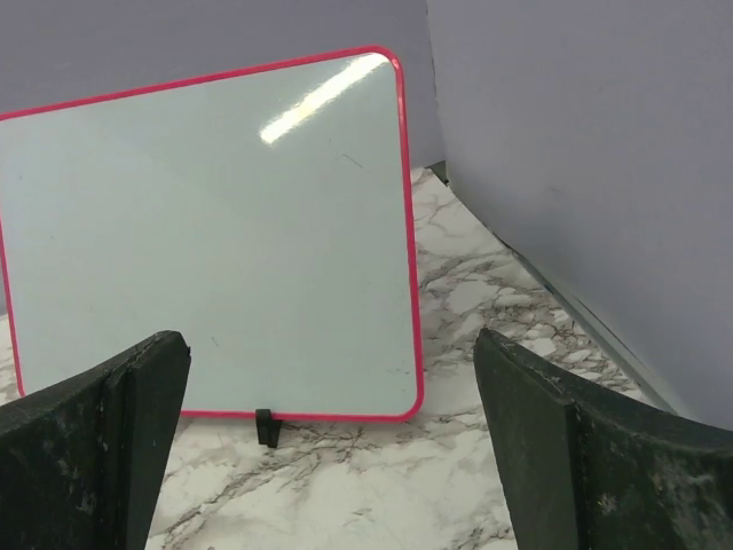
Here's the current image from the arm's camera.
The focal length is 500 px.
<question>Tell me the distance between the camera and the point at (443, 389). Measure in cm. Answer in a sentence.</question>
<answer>Its depth is about 45.5 cm.</answer>
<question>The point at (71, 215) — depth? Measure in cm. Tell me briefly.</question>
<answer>45.6 cm or so.</answer>
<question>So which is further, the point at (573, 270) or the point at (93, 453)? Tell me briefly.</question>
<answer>The point at (573, 270).</answer>
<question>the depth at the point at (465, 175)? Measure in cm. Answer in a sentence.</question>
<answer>The camera is 71.5 cm from the point at (465, 175).</answer>
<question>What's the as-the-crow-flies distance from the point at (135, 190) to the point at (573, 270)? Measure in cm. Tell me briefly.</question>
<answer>Estimated: 43.9 cm.</answer>
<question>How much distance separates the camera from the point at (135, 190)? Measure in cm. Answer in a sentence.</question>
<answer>That's 43.7 cm.</answer>
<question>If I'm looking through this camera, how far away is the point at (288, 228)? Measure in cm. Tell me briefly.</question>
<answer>41.1 cm, roughly.</answer>
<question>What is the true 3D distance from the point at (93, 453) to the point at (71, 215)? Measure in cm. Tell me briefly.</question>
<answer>Roughly 43.9 cm in a straight line.</answer>
